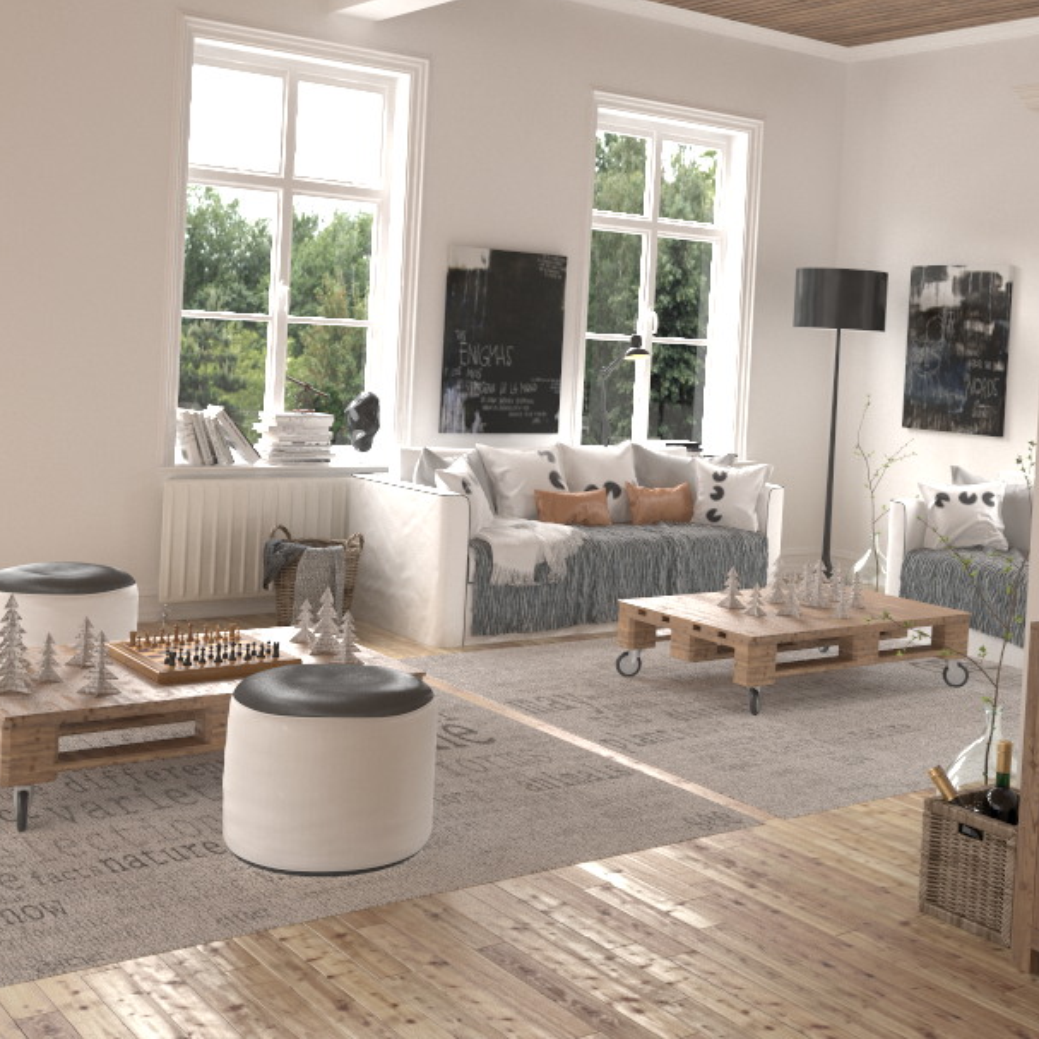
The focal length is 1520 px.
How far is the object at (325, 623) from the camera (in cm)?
469.2
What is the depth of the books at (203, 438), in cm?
667.8
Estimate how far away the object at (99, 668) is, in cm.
403.0
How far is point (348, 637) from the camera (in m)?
4.498
